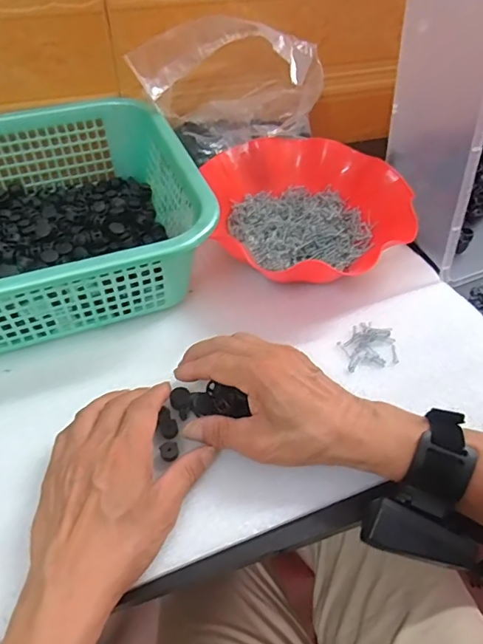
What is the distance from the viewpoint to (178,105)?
0.591 metres

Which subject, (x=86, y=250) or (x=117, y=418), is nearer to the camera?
(x=117, y=418)

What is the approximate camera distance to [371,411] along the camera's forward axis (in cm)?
34.0

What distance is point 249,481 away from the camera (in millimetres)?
355

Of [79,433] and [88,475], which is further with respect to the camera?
[79,433]

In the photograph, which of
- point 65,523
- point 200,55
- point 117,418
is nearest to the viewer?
point 65,523

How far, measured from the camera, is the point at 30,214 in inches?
20.98

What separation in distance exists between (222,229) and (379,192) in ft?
0.582

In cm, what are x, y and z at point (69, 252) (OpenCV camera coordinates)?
(-17.7, -7.1, 48.9)

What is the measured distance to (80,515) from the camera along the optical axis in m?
0.288

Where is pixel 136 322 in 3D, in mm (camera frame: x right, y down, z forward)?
(-97, 0, 441)

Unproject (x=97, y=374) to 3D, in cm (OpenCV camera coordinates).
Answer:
(-12.6, 4.6, 41.4)

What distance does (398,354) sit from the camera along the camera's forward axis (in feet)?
1.406

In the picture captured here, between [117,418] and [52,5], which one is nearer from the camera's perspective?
[117,418]

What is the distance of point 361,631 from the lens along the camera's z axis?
0.471 metres

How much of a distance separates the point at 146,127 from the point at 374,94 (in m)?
0.329

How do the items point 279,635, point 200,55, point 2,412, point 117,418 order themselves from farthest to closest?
point 200,55 → point 279,635 → point 2,412 → point 117,418

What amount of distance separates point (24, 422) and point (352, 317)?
0.307 m

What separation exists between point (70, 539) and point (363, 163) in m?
0.471

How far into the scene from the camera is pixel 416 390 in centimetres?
40.6

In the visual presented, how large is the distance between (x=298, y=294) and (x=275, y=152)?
178 mm

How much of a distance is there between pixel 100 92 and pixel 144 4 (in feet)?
0.345

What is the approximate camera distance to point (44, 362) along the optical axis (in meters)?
0.418
